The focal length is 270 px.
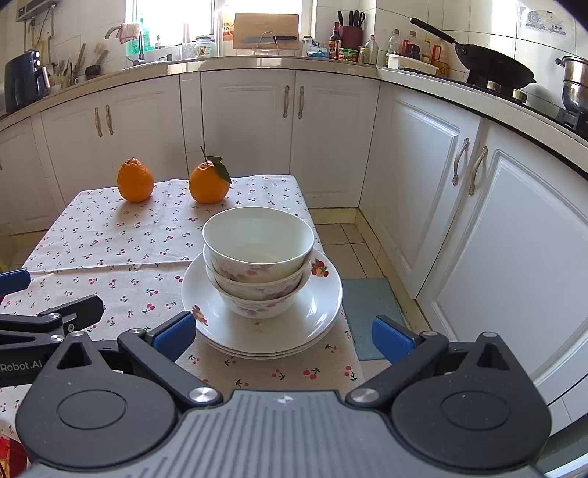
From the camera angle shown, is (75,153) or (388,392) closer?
(388,392)

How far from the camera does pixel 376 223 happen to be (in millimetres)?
1227

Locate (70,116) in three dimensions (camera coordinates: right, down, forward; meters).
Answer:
(-0.971, -0.618, 0.841)

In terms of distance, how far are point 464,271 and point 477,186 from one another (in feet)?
0.789

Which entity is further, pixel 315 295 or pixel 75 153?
pixel 75 153

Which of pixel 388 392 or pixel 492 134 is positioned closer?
pixel 388 392

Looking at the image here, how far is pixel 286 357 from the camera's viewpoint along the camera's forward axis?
28.3 centimetres

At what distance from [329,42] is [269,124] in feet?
2.259

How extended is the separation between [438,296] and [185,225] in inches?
30.61

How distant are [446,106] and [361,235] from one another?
33.23 inches

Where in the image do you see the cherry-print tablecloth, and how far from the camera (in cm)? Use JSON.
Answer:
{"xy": [110, 239], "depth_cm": 42.1}

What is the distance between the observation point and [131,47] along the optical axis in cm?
103.5

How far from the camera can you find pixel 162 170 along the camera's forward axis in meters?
1.125

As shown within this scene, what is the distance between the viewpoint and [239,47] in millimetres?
1135

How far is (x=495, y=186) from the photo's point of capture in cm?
51.1

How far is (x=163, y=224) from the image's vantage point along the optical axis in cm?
46.2

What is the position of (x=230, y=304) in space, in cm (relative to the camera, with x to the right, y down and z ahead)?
(-5.5, 5.3, 27.1)

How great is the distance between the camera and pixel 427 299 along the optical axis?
84.6cm
